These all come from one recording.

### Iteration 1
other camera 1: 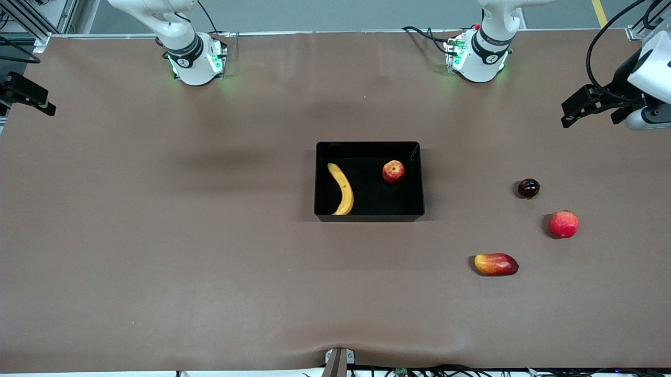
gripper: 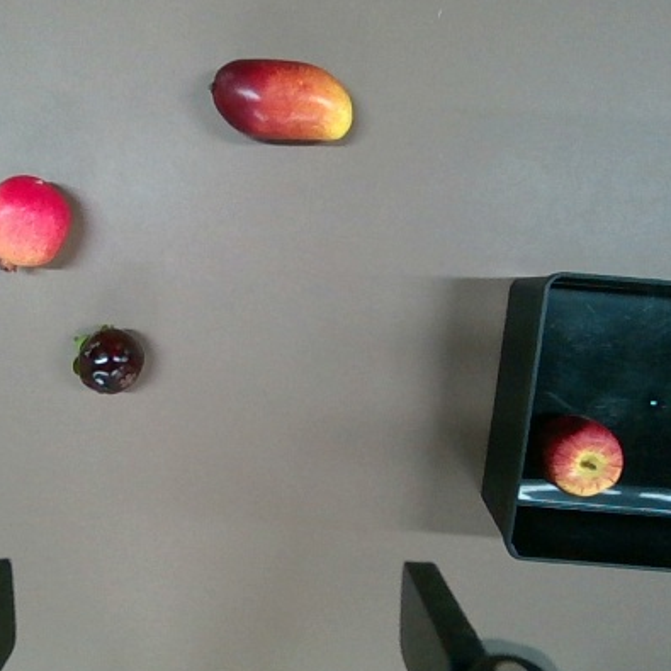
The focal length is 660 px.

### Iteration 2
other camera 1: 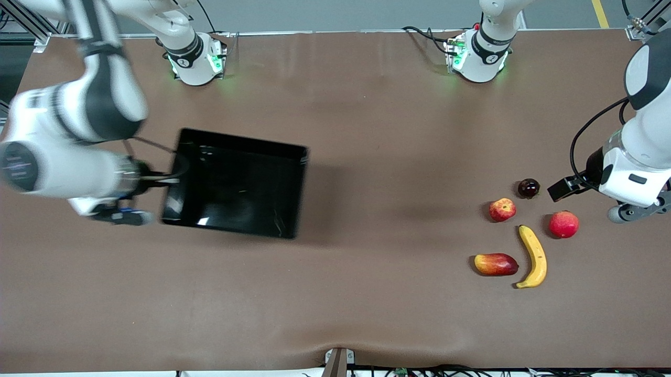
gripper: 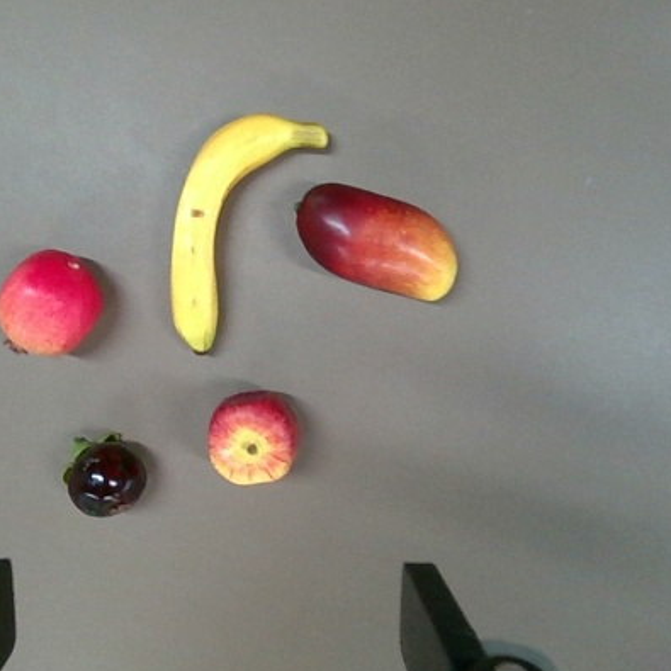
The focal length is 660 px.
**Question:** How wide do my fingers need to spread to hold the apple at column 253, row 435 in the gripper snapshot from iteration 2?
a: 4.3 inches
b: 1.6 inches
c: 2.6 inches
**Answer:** c

